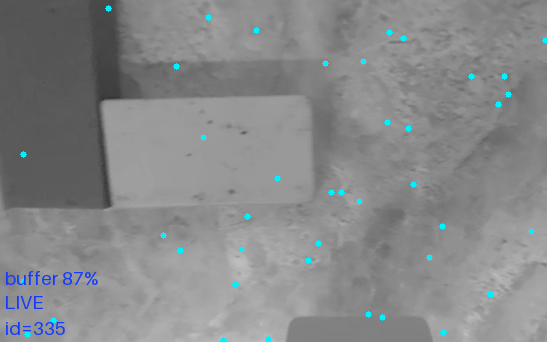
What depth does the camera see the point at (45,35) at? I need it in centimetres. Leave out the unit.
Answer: 14.2
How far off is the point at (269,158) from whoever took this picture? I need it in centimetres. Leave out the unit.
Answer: 13.4
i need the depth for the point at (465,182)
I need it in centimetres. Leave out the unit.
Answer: 13.9
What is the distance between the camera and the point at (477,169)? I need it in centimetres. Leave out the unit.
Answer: 13.8
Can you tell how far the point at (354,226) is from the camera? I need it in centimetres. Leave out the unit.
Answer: 14.7
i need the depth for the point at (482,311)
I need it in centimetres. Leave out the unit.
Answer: 14.2
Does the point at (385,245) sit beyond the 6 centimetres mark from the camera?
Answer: yes
